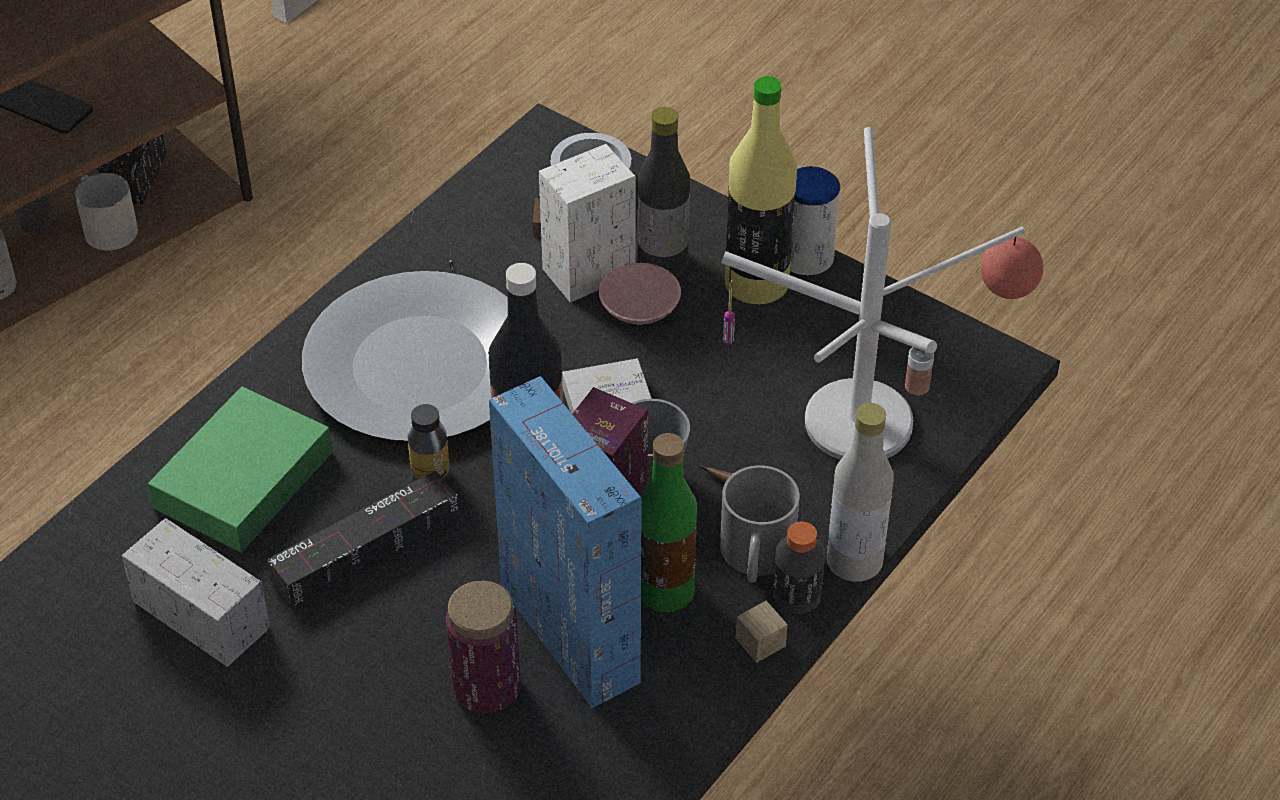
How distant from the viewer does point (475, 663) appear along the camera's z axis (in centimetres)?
229.5

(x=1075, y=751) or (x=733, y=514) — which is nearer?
(x=733, y=514)

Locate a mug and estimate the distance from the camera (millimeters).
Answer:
[756, 518], 2529 millimeters

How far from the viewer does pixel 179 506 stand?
8.220 feet

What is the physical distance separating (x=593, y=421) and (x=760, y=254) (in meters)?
0.438

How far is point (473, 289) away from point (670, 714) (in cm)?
62.7

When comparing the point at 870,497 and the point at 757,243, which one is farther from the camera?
the point at 757,243

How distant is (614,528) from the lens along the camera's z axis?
217.9 cm

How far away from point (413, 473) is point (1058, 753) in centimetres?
112.4

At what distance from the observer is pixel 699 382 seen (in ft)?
8.757

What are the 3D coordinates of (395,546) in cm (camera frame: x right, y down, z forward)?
(-26.0, 15.6, 249.6)

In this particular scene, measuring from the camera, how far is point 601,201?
266.6 cm

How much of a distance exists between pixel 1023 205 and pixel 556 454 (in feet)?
6.307

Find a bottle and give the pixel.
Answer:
(664, 198)

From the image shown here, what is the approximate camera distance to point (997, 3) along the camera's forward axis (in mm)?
4311

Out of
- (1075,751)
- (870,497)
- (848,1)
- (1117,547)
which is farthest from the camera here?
(848,1)

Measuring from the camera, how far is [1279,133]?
13.355 feet

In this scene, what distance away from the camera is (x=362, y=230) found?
3901 millimetres

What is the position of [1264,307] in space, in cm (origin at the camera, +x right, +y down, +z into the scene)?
(100.6, -14.9, 378.5)
